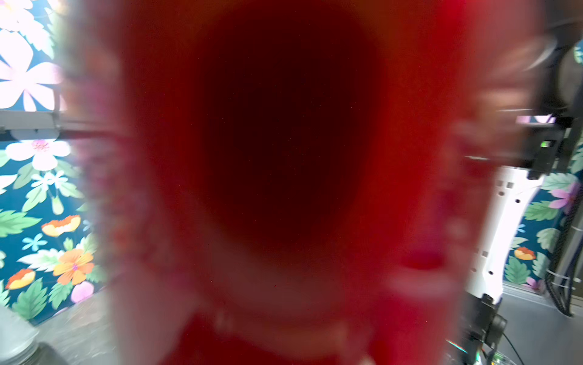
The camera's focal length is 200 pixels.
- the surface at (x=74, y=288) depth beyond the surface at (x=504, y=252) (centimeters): 19.7
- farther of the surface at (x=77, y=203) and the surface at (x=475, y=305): surface at (x=77, y=203)
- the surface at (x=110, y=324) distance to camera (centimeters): 43.7
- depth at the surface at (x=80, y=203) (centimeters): 48.8
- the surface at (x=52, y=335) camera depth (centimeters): 40.7
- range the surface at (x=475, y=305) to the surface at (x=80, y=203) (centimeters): 81.6
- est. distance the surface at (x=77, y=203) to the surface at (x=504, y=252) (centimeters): 83.8
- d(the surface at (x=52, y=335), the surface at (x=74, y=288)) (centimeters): 11.2
